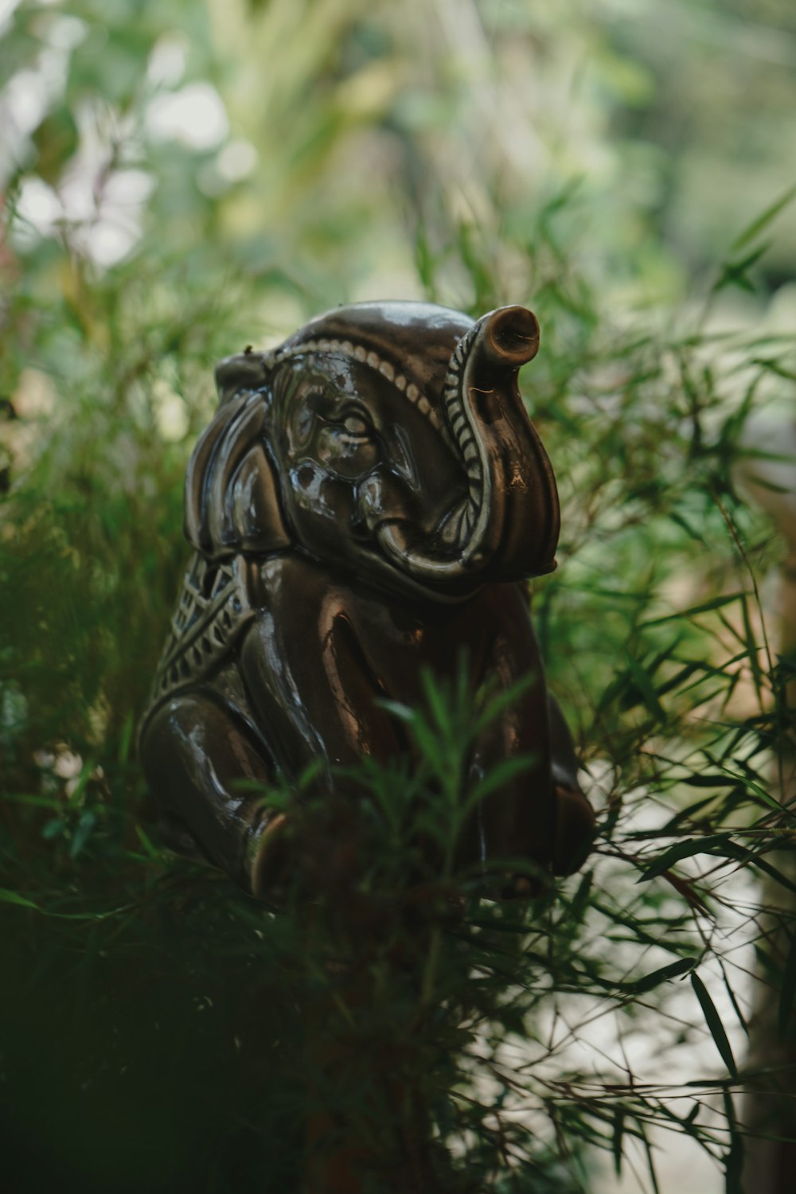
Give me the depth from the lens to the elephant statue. Somewhere near 968 millimeters.
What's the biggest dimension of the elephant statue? About 310 millimeters, I think.
